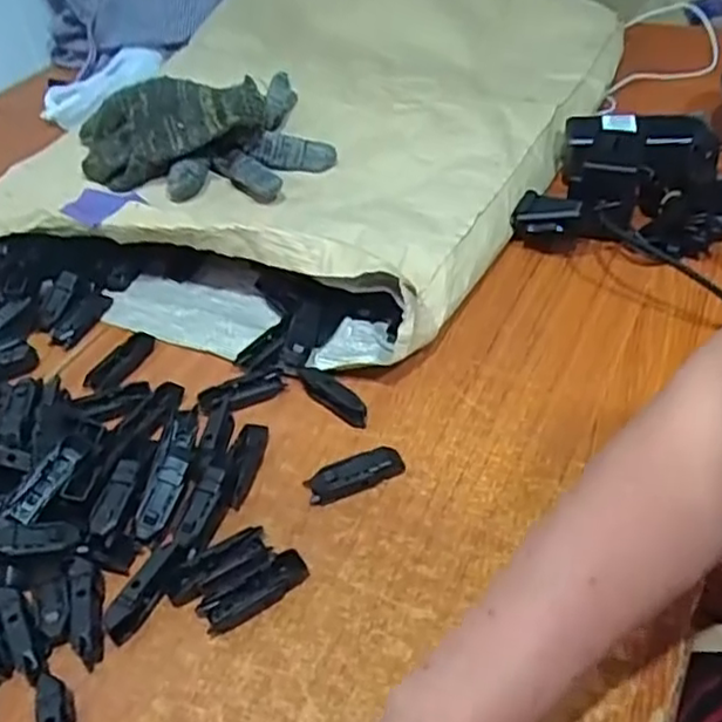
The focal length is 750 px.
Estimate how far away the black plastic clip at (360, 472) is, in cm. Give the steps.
Edges: (310, 491), (401, 457)
Real size ≈ 6.6 cm
Size in pixels = √((401 - 310)² + (491 - 457)²) = 97 px
Distance = focal length · real size / size in pixels = 750 · 6.6 / 97 = 51.0 cm
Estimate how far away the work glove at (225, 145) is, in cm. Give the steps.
Edges: (81, 161), (336, 151)
Real size ≈ 24.5 cm
Size in pixels = √((336 - 81)² + (161 - 151)²) = 255 px
Distance = focal length · real size / size in pixels = 750 · 24.5 / 255 = 72.1 cm
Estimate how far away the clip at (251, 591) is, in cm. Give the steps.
Edges: (208, 622), (304, 560)
Real size ≈ 6.9 cm
Size in pixels = √((304 - 208)² + (622 - 560)²) = 114 px
Distance = focal length · real size / size in pixels = 750 · 6.9 / 114 = 45.4 cm
